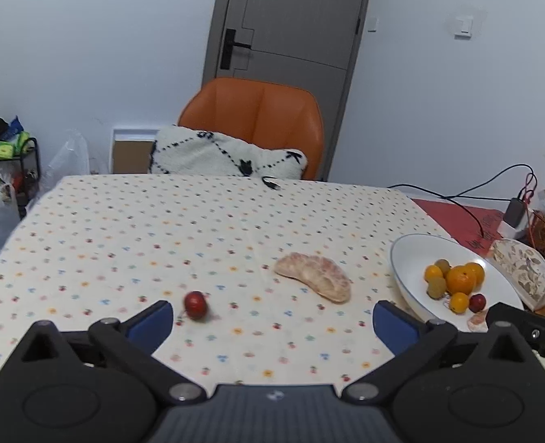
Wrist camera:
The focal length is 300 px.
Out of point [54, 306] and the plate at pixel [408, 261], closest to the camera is point [54, 306].
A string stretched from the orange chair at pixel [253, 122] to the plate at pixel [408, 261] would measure 772 mm.
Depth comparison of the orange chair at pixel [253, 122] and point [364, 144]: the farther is point [364, 144].
